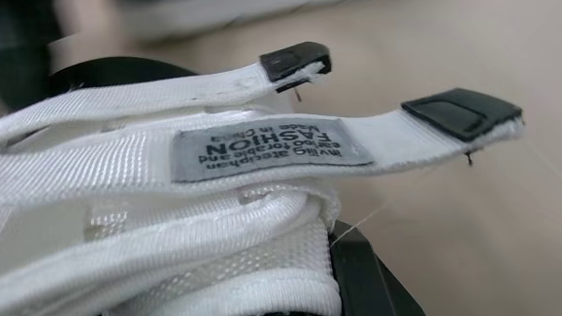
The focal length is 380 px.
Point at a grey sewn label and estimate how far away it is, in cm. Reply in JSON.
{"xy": [270, 151], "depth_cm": 7.0}
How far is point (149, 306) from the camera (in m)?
0.062
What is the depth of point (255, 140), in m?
0.073
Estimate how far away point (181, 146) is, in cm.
7.3
